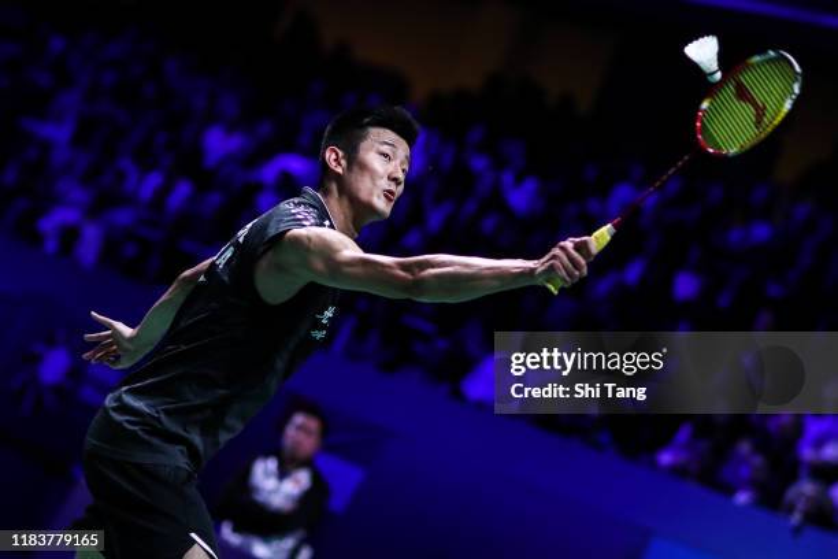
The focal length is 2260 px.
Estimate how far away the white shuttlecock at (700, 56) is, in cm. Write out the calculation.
Endpoints: (711, 34), (711, 82)
True span ≈ 12.8 cm
Span in the image = 82 − 34 = 48 px
Distance from the camera = focal length × true span ÷ span in the image = 2260 × 12.8 ÷ 48 = 602.7 cm
